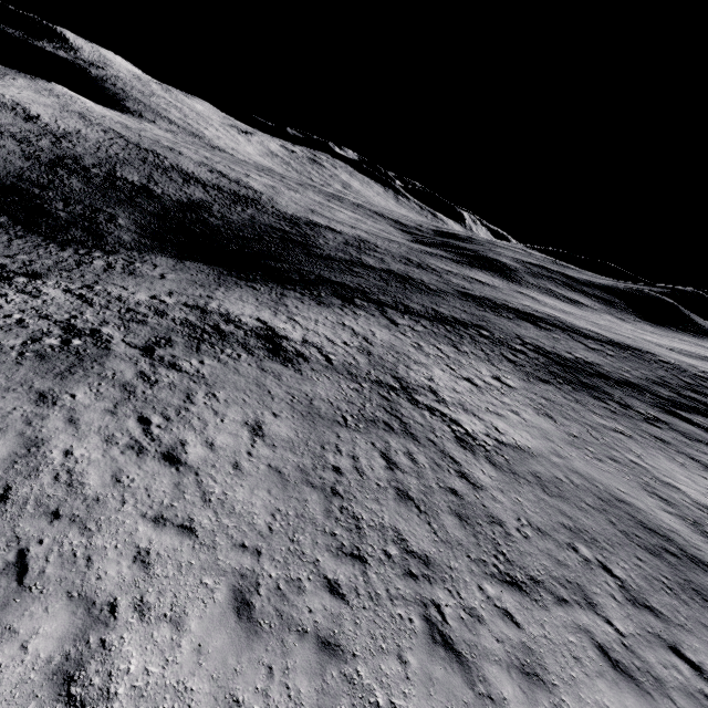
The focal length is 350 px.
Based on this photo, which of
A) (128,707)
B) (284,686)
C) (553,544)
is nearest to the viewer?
(128,707)

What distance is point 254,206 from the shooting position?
246 feet

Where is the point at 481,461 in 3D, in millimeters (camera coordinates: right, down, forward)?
(5208, 4397, 14430)

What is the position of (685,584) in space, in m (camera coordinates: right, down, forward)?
(10.13, 7.05, 10.82)

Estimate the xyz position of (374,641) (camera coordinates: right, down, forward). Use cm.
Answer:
(41, 569, 702)

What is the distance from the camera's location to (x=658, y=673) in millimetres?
7949

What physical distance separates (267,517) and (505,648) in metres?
6.09

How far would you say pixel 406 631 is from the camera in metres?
7.37

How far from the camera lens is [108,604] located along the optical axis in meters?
6.44

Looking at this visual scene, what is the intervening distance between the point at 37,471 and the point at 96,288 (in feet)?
72.4

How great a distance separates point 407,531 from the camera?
9969mm

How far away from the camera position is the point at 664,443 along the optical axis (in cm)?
2162

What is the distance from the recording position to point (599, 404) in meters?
25.0

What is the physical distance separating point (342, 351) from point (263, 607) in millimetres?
16658

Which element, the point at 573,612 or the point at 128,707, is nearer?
the point at 128,707

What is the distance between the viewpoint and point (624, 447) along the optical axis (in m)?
19.6

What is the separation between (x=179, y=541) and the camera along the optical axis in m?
7.98

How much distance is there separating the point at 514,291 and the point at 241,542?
69916 mm

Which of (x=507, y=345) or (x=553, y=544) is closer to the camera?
(x=553, y=544)

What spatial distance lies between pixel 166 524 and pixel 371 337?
20142 millimetres

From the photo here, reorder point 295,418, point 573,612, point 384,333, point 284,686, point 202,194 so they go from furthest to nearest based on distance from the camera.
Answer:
1. point 202,194
2. point 384,333
3. point 295,418
4. point 573,612
5. point 284,686

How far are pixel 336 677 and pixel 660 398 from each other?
34.0 meters

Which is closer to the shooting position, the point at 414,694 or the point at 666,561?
the point at 414,694
